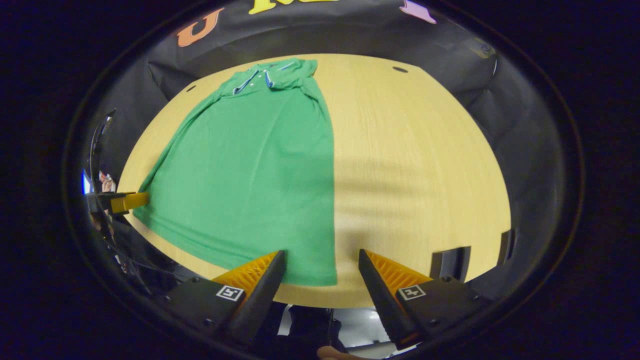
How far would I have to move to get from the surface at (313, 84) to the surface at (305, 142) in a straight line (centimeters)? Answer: 18.5cm
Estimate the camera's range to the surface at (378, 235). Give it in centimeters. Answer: 15.0cm
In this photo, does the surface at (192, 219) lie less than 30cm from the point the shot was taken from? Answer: Yes
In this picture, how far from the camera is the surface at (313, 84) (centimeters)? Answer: 27.5cm
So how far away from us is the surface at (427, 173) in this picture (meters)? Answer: 0.177m
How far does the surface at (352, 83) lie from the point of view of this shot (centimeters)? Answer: 28.1cm
